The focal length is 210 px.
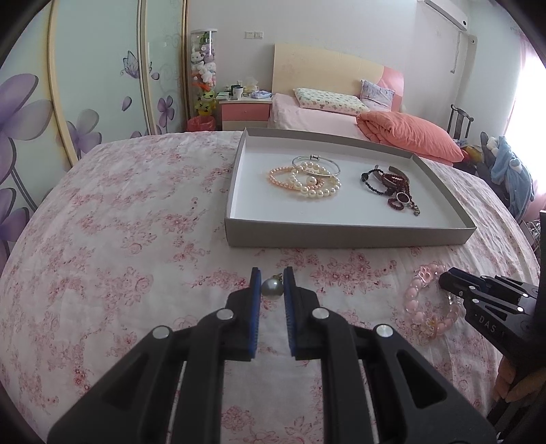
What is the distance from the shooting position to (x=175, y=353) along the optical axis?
62mm

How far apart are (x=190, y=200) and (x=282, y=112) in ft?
4.692

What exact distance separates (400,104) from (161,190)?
102.98 inches

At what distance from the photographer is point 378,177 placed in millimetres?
286

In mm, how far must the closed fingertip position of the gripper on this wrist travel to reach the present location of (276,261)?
50

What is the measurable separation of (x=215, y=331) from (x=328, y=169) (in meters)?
0.274

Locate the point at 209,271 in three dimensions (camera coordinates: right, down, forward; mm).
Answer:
(-52, 41, 167)

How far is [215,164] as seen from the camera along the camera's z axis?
0.283 metres

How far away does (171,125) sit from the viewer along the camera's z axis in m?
1.545

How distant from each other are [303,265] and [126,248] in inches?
6.81

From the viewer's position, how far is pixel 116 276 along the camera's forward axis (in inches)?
5.87

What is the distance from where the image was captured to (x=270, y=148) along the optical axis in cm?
31.7

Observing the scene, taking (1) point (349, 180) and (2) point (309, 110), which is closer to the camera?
(1) point (349, 180)

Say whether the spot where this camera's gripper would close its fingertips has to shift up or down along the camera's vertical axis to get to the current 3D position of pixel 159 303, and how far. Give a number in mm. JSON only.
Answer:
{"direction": "down", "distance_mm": 29}

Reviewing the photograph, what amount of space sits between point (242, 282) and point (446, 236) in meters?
0.238

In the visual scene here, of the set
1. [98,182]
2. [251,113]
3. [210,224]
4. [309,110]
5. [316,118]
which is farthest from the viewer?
[251,113]

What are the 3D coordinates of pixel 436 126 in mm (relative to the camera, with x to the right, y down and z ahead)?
(1179, -688, 1031)

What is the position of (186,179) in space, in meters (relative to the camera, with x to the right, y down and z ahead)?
(-0.112, -0.056, 0.255)

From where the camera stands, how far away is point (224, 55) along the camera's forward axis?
1.522 metres

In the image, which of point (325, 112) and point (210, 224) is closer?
point (210, 224)

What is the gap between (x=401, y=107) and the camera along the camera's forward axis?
6.063 ft

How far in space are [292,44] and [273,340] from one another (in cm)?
222.2

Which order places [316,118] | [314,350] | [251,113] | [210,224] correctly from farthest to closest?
1. [251,113]
2. [316,118]
3. [210,224]
4. [314,350]

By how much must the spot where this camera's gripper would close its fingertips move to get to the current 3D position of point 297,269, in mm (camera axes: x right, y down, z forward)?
(22, 5, 45)

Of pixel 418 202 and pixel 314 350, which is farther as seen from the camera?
pixel 418 202

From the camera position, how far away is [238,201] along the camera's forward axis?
0.228 meters

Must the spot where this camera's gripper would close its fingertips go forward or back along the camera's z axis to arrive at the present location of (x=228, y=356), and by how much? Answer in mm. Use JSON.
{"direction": "back", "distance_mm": 66}
